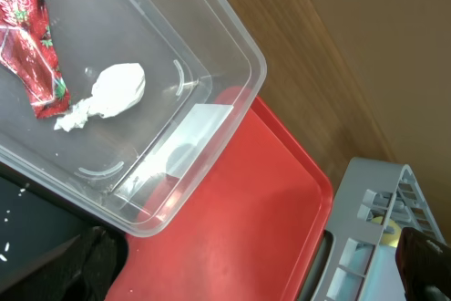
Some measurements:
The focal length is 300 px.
fingers to the red wrapper located at x=18, y=36 forward along the gripper's axis - 15.9 cm
lateral gap from the gripper to the red wrapper located at x=18, y=36 - 17.7 cm left
the red wrapper located at x=18, y=36 vertical offset from gripper line, end-effector frame - 4.4 cm up
